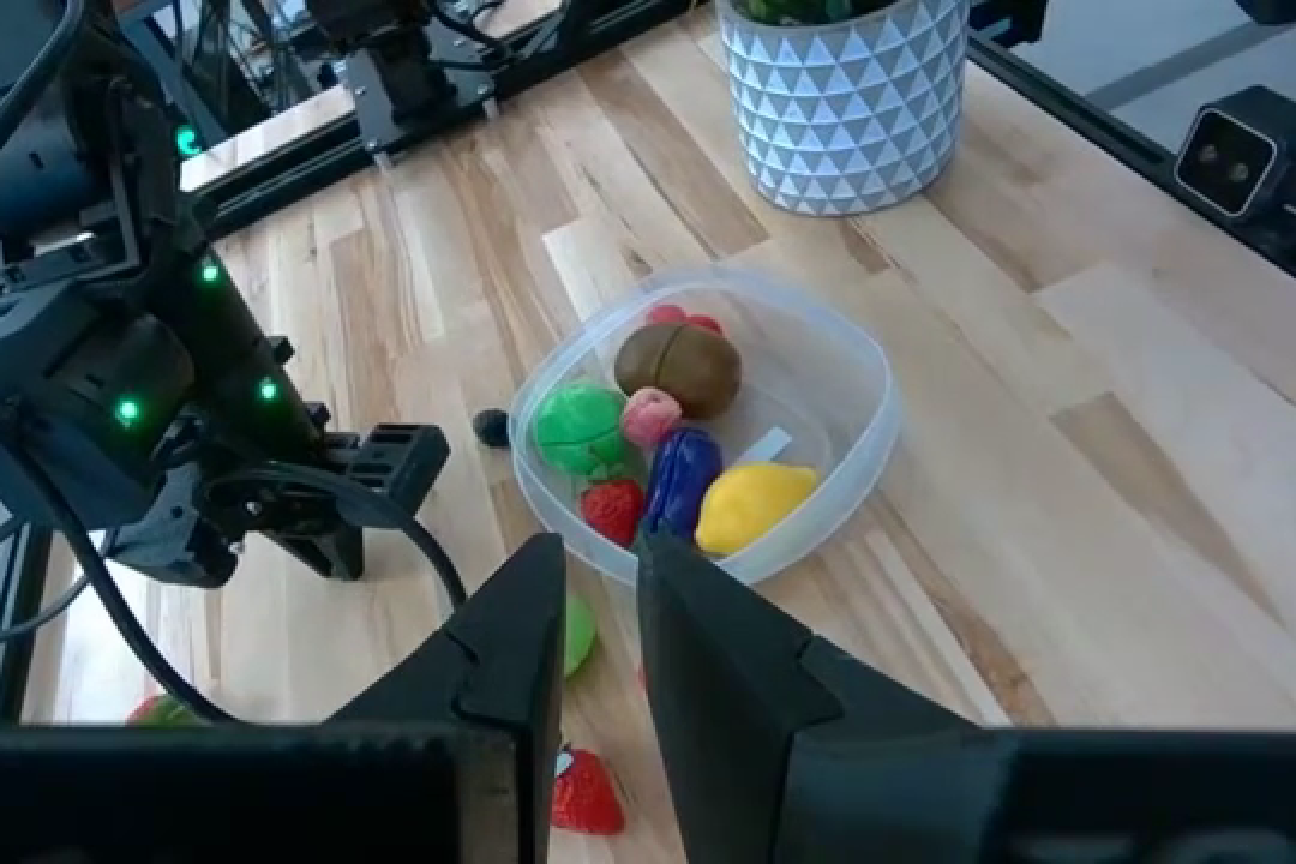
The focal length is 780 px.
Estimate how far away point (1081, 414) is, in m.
0.358
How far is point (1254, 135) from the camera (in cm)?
35.0
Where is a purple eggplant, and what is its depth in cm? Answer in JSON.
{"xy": [690, 464], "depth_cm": 36.6}
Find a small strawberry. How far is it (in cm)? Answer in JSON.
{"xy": [589, 812], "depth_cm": 31.4}
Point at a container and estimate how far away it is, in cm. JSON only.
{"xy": [817, 385], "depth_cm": 41.6}
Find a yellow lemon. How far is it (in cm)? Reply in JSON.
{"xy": [759, 490], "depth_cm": 33.0}
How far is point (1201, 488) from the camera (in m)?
0.324
